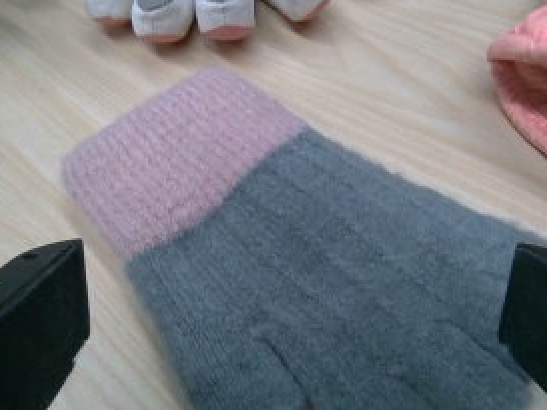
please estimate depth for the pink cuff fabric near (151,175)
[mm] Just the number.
163
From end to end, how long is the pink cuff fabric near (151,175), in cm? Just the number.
8.9
